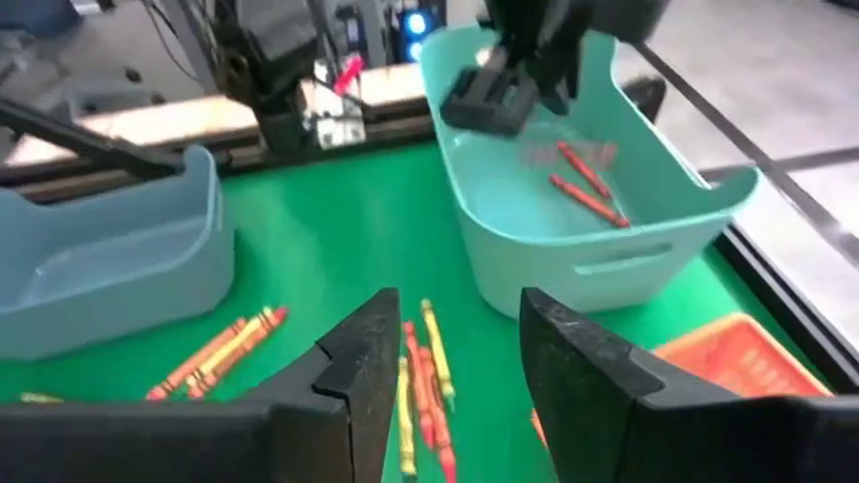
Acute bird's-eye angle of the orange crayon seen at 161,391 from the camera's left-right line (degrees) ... 49
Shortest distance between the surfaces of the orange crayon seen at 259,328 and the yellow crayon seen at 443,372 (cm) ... 11
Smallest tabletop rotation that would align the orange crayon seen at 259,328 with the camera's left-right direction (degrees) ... 51
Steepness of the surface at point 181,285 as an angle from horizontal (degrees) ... 83
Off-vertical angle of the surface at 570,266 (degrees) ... 8
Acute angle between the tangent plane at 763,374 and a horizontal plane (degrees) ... 78
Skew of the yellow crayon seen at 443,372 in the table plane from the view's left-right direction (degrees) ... 78
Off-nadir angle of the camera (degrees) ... 40
